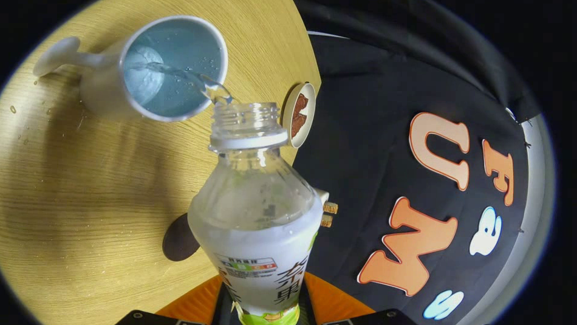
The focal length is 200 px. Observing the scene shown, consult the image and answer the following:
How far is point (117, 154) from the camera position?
16.6 centimetres

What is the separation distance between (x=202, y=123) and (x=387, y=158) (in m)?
0.582

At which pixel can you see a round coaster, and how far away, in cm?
[299, 115], 54.6 cm

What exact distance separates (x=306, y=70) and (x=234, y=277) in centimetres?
62.2

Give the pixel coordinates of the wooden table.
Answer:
[73, 208]

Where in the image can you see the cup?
(164,71)

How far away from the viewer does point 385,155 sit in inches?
24.80

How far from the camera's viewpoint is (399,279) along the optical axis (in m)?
0.481

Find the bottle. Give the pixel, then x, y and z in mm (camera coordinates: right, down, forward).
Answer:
(256, 232), at (-11, 28, 66)

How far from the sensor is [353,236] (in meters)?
0.570

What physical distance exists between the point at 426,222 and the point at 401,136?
13.63 inches

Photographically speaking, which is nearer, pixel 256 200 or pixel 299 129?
pixel 256 200

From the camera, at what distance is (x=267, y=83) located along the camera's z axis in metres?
0.407

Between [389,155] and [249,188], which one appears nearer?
[249,188]

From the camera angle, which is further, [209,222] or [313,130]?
[313,130]

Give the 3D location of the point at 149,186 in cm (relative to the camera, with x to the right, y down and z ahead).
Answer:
(-18.6, 3.0, 22.0)

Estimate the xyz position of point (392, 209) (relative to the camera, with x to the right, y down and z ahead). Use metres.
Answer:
(0.342, 0.158, 0.567)

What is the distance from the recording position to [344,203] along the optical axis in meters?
0.612

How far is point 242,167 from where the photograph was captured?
0.256ft

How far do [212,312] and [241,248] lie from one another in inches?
2.28

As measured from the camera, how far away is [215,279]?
11.1cm
